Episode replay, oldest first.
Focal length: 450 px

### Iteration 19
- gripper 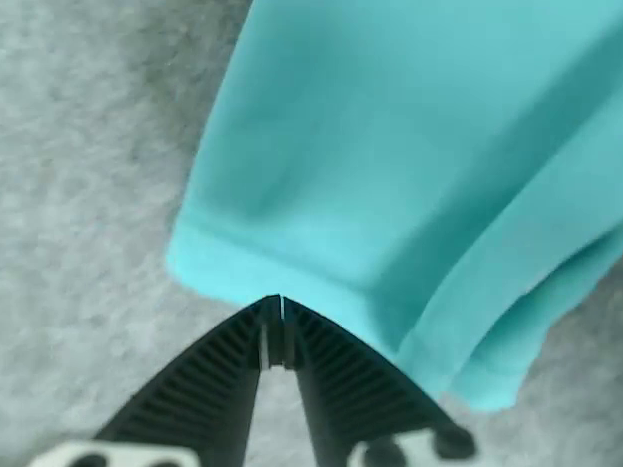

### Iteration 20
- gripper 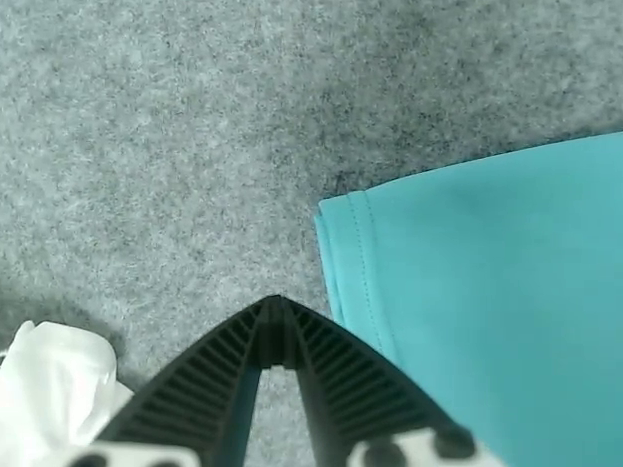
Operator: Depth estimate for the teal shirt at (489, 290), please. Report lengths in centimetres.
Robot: 18.8cm
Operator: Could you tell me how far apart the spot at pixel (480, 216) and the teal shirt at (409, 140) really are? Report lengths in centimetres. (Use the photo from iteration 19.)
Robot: 3.5cm
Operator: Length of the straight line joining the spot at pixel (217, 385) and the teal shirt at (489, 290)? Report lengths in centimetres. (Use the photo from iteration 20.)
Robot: 13.2cm
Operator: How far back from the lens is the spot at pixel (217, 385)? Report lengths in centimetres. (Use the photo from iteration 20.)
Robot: 9.4cm
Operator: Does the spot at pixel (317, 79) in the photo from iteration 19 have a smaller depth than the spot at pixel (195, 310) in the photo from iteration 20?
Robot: yep
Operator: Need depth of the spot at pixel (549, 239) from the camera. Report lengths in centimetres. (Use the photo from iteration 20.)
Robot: 18.4cm
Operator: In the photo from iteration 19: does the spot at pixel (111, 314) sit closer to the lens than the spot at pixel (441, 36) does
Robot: nope
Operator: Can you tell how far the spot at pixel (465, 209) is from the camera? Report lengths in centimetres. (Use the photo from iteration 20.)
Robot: 18.2cm
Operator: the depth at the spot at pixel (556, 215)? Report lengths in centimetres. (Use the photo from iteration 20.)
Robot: 18.2cm
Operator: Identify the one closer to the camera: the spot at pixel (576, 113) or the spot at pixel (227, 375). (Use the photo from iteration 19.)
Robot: the spot at pixel (227, 375)
